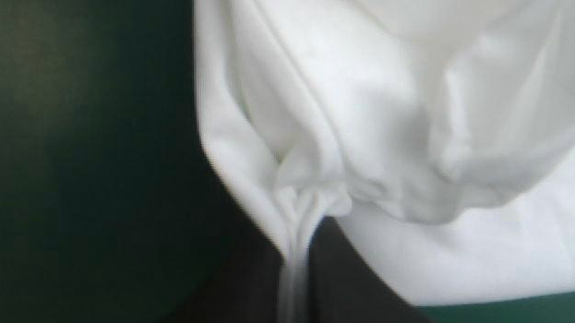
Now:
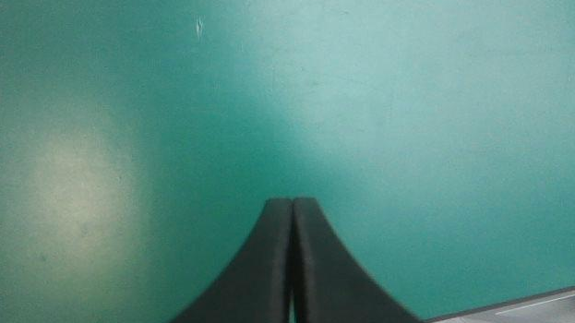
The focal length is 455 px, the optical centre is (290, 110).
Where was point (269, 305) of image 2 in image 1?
on the gripper
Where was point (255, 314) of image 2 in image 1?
on the gripper
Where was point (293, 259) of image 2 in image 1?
on the gripper
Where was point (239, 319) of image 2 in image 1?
on the gripper
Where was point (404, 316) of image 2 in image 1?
on the gripper
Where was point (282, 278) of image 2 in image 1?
on the gripper
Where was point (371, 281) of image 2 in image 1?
on the gripper
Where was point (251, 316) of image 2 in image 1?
on the gripper
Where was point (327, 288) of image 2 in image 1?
on the gripper
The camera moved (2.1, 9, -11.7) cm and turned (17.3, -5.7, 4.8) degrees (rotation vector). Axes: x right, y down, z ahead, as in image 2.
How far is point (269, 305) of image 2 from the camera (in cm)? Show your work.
Match in image 1: it moves with the camera, so can't triangulate
Estimated depth ≈ 7.1 cm
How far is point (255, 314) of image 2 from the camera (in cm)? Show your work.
Match in image 1: it moves with the camera, so can't triangulate
Estimated depth ≈ 6.8 cm
